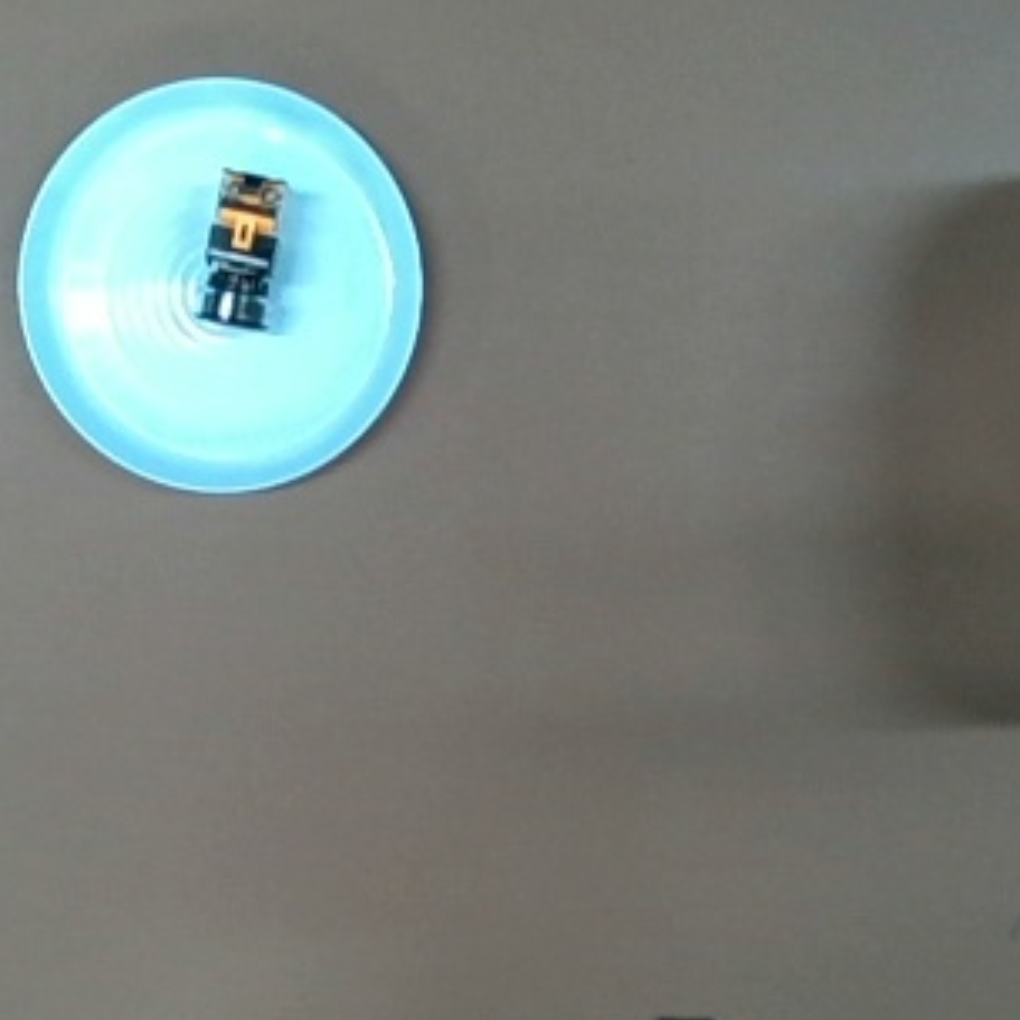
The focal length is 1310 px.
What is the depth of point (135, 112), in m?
0.586
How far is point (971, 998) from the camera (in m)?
0.655
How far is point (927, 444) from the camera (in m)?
0.612
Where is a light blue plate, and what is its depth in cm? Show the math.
Location: (209, 407)
Edge pixels: (219, 82), (219, 491)
Apparent size = 491 - 82 = 409 px
Real size ≈ 18.4 cm
Distance = focal length × real size / apparent size = 1310 × 18.4 / 409 = 58.9 cm
